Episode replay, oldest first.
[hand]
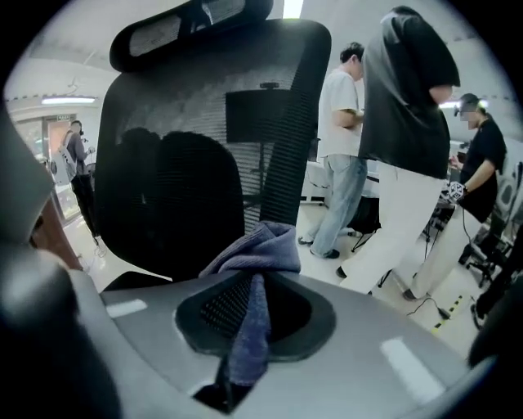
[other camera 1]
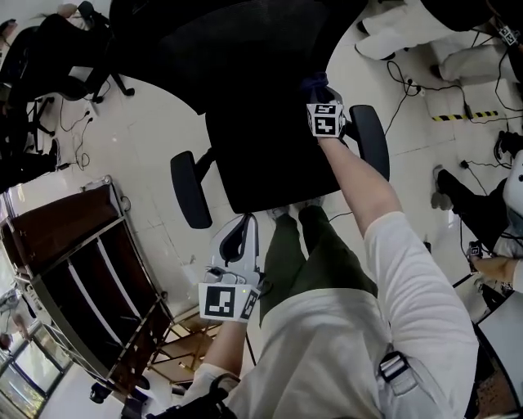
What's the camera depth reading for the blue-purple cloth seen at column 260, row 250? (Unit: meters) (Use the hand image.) 0.079 metres
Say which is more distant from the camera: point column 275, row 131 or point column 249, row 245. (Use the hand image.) Point column 275, row 131
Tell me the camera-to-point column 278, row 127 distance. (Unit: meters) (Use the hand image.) 0.100 metres
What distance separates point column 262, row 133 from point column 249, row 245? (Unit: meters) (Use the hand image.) 0.096 metres
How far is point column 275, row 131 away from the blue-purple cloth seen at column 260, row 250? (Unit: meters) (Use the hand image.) 0.101 metres
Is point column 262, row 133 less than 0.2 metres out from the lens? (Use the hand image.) Yep
